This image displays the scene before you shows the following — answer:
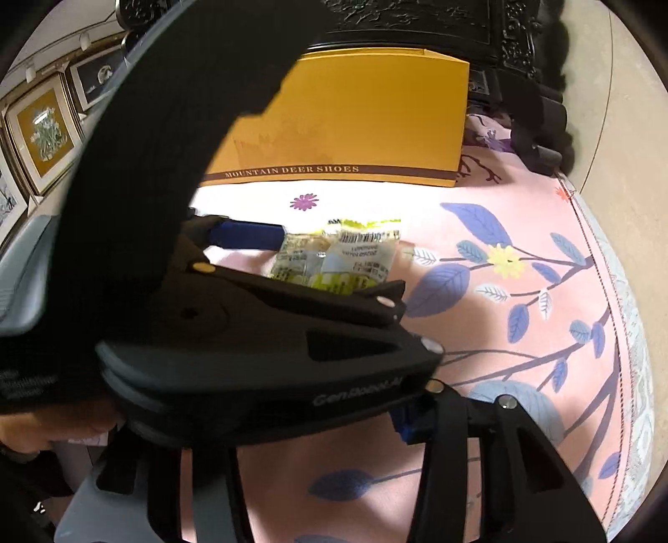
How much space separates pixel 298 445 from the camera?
0.099 m

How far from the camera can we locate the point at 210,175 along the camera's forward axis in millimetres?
251

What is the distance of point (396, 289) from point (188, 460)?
0.141 meters

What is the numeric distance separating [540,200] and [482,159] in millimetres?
88

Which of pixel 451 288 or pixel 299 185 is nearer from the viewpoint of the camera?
pixel 451 288

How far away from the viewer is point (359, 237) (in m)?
0.155

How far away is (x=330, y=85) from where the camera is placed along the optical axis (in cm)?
15.8

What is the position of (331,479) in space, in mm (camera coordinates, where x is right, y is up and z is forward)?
(0, -91, 87)

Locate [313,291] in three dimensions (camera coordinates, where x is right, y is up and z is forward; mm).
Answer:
(-5, -5, 70)

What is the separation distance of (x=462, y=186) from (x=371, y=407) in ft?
0.727

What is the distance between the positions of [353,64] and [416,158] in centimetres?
9.6

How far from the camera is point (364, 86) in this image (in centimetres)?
15.4

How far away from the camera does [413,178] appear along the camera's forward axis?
0.214m

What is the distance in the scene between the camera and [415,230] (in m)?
0.179

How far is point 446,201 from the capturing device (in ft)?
0.650

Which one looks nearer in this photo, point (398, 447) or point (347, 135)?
point (398, 447)

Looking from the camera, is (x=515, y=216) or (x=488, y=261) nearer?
(x=488, y=261)

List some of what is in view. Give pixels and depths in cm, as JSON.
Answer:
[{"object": "box", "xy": [355, 117], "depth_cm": 17.7}, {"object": "packet", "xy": [347, 259], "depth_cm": 14.2}]
